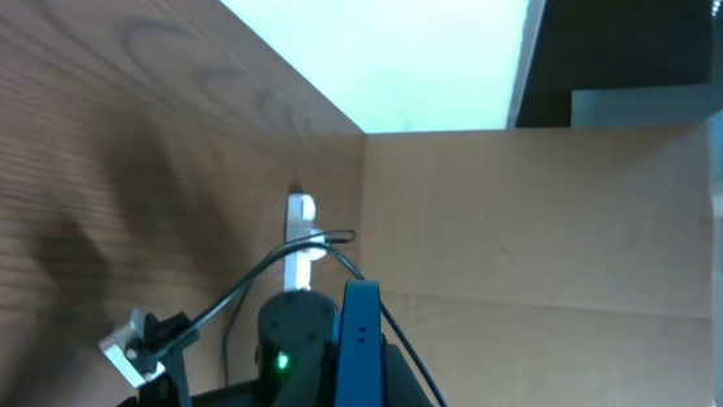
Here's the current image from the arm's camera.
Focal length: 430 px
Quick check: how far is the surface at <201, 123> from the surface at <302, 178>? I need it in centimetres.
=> 28.9 cm
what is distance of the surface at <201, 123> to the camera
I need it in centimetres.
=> 49.7 cm
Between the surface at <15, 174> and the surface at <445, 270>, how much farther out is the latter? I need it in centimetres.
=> 73.3 cm
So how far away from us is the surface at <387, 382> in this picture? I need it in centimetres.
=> 7.2 cm
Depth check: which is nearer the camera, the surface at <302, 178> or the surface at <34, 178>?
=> the surface at <34, 178>
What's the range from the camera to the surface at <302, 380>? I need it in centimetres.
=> 7.2 cm
